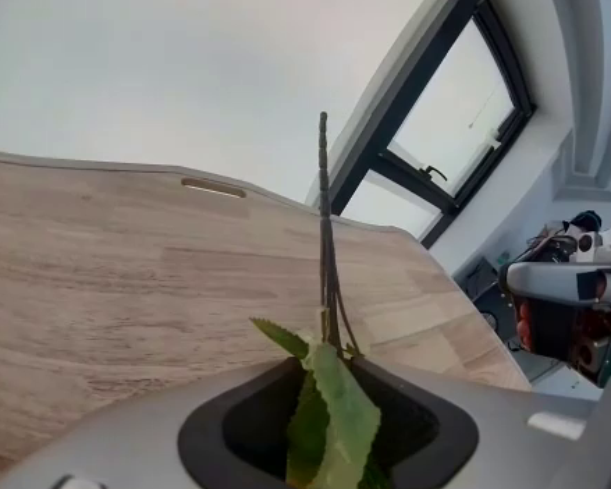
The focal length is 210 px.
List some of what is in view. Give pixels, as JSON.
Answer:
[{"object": "table", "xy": [85, 286]}, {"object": "stem", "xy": [323, 230]}, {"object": "long green leaf", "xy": [334, 445]}]

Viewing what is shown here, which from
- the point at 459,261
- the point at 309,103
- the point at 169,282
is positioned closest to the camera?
the point at 169,282

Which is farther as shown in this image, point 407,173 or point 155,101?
point 407,173

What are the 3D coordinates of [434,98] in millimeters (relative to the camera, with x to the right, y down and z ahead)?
(536, -637, 706)

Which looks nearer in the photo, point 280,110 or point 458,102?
point 280,110

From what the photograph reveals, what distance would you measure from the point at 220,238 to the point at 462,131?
1.22 m

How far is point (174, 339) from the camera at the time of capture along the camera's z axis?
152 millimetres

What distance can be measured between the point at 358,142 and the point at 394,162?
194 millimetres

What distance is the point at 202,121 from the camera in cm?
59.2

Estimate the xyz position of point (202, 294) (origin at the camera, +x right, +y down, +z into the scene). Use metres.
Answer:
(-0.104, 0.049, 0.197)

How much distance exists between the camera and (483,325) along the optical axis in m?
0.43

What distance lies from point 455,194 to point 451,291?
934 mm

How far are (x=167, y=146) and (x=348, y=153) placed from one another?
63.1 cm

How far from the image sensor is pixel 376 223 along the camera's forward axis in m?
1.11

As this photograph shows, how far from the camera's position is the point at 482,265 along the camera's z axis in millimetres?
1294

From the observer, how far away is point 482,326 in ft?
1.39

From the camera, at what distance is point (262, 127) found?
662mm

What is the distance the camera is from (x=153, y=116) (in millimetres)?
528
